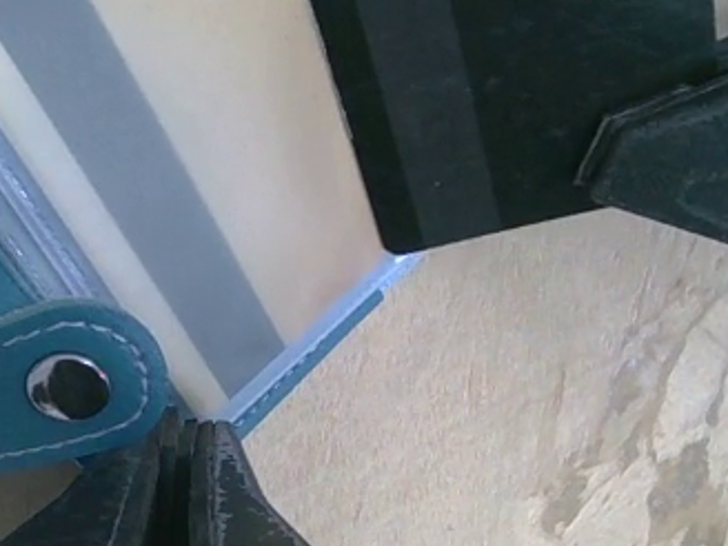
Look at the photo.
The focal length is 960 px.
Q1. Compute the depth of the spot at pixel column 296, row 318 in camera coordinates.
A1. 155 mm

Q2. Tell me the distance between the camera and the spot at pixel column 533, row 114.
A2. 149 mm

Q3. the depth at the spot at pixel column 334, row 191?
A3. 153 mm

Q4. Let me know the depth of the spot at pixel column 393, row 172.
A4. 155 mm

Q5. Looking at this photo, what's the depth of the spot at pixel column 447, row 78?
A5. 146 mm

Q6. What is the distance between the camera and the spot at pixel column 549, row 291?
A6. 206 mm

